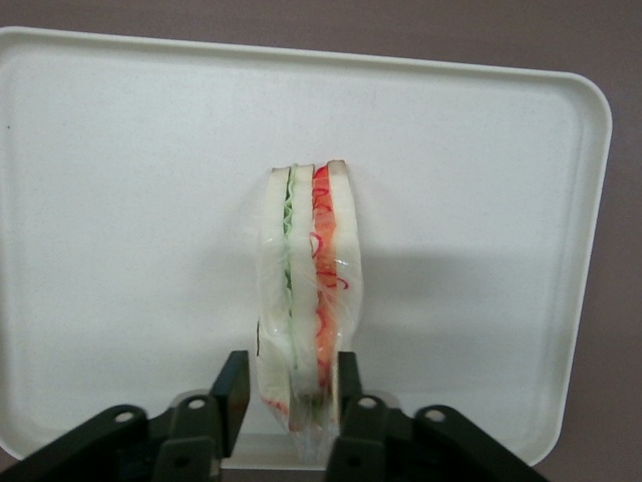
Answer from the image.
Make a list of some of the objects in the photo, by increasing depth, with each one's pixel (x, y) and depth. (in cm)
- wrapped sandwich: [311, 284], 17.5 cm
- white plastic tray: [133, 172], 23.6 cm

